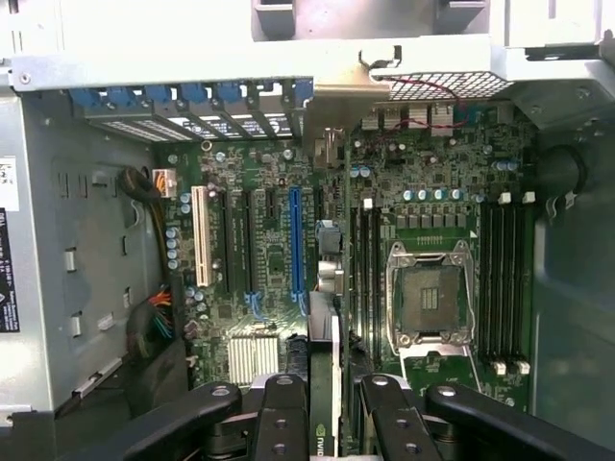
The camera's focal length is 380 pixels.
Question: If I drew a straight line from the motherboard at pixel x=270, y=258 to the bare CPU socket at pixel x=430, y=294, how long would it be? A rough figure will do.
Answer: 14cm.

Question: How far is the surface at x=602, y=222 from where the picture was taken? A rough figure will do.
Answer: 25cm.

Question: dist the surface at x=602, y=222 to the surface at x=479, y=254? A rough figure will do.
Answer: 9cm.

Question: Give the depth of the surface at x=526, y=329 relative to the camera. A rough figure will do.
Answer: 33cm.

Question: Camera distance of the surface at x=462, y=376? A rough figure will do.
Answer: 34cm.

